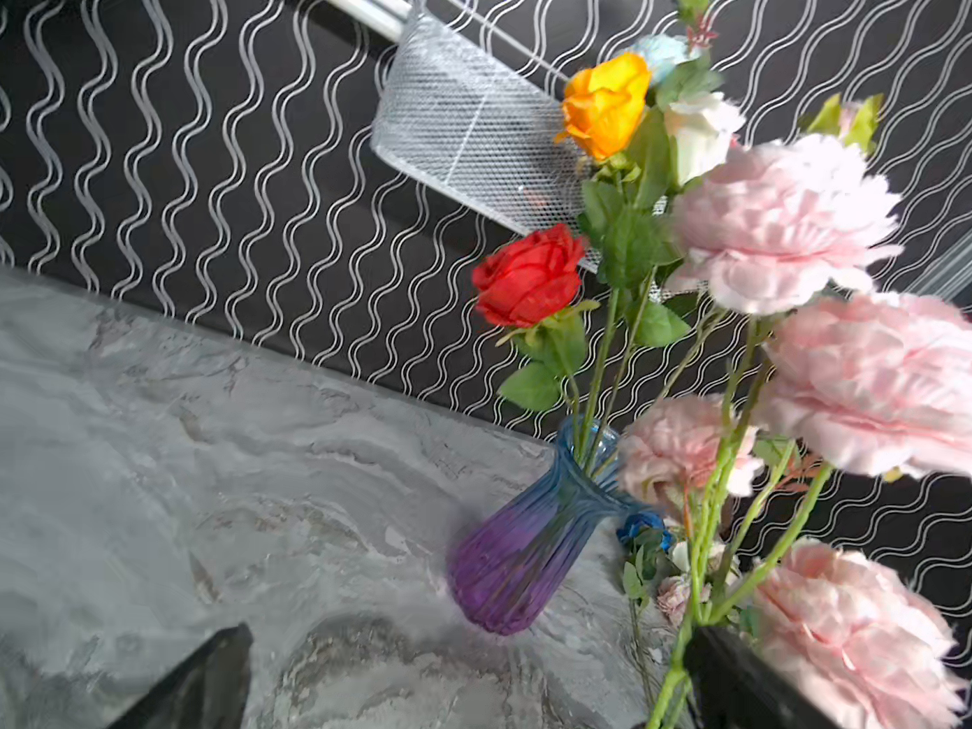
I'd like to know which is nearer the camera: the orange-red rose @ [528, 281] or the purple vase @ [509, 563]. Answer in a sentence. Of the two, the orange-red rose @ [528, 281] and the purple vase @ [509, 563], the one nearest the camera is the orange-red rose.
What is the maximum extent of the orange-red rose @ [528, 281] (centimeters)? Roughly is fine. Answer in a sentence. End to end, the orange-red rose @ [528, 281] spans about 8 centimeters.
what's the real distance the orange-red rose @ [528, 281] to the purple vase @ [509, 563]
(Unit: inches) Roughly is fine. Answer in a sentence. distance from the orange-red rose @ [528, 281] to the purple vase @ [509, 563] is roughly 11 inches
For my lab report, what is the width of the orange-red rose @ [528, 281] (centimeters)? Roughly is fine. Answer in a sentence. The orange-red rose @ [528, 281] is roughly 5 centimeters across.
